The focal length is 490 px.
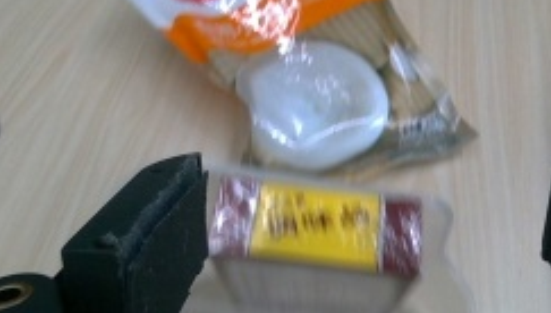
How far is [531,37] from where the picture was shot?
0.345 meters

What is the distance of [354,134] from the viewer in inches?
10.69

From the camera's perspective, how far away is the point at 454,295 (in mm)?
247

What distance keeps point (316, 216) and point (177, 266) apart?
0.197 feet

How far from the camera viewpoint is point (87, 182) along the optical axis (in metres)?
0.293

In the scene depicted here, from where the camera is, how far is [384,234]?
0.133 meters

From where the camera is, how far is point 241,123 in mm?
311

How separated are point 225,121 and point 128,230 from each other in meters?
0.243

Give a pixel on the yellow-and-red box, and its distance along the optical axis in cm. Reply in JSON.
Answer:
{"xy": [316, 227], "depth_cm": 13.5}

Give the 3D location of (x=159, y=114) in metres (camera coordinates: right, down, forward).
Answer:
(-0.071, -0.026, 0.317)

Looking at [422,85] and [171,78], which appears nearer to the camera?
[422,85]

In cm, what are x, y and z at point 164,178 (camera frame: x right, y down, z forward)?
(-1.9, 0.4, 8.7)

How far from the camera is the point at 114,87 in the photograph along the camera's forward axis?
33.0 centimetres

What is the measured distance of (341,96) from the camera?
11.07 inches

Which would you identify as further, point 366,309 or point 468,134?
point 468,134

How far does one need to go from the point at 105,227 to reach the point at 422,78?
26.0cm

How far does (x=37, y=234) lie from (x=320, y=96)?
17.0 centimetres

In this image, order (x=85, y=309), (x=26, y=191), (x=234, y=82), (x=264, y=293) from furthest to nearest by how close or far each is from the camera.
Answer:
(x=26, y=191)
(x=234, y=82)
(x=264, y=293)
(x=85, y=309)
